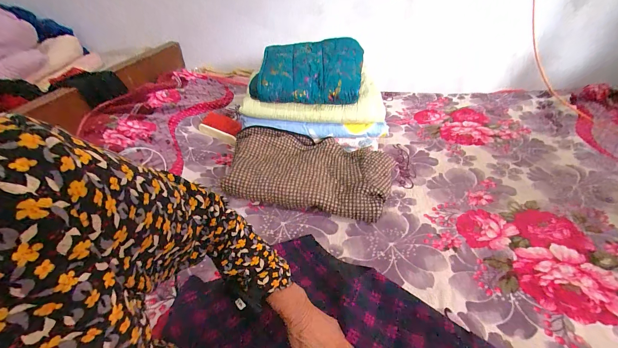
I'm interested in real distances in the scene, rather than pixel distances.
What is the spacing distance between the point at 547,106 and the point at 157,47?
6.061 feet

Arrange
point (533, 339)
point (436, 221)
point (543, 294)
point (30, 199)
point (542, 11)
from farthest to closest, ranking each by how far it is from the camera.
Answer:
point (542, 11)
point (436, 221)
point (543, 294)
point (533, 339)
point (30, 199)

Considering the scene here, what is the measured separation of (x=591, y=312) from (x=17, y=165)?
0.833m

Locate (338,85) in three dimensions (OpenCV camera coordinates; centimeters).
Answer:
(9.2, -27.3, 81.5)

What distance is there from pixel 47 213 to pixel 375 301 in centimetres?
50.5

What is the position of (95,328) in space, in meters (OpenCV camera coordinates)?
(-0.142, 0.103, 0.176)

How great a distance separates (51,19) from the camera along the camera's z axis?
4.053ft

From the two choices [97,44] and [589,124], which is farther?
[97,44]

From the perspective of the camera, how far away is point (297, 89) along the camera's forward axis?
2.803 feet

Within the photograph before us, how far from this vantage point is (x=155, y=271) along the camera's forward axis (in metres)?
0.262

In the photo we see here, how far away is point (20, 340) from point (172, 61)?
4.956 ft

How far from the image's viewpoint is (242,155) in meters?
0.813

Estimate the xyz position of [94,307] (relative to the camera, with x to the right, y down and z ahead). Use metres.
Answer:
(-0.141, 0.087, 0.173)

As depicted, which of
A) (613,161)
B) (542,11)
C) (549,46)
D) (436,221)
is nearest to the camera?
(436,221)

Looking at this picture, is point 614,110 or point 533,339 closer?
point 533,339

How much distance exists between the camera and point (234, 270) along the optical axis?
0.366m

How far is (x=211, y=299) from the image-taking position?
512 millimetres

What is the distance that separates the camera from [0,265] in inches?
5.17

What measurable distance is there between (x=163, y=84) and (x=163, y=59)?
1.195ft

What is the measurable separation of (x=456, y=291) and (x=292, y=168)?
48.7cm

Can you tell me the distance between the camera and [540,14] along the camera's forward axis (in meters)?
1.043

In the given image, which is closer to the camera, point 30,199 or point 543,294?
point 30,199

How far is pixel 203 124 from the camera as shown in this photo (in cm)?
100.6
